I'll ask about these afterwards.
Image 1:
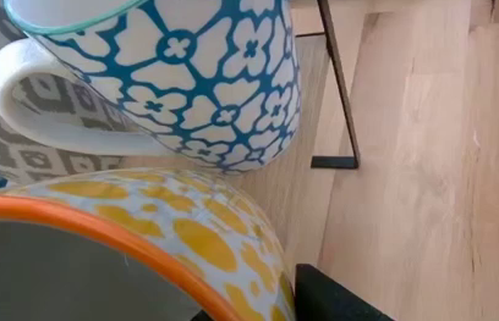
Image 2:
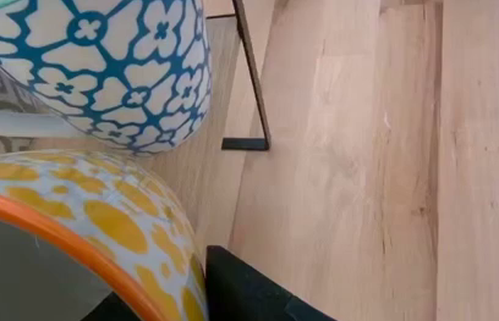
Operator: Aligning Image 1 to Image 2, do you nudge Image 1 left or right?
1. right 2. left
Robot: 2. left
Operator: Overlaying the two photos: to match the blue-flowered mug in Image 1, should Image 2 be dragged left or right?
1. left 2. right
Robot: 2. right
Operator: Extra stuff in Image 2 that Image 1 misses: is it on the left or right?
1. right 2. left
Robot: 1. right
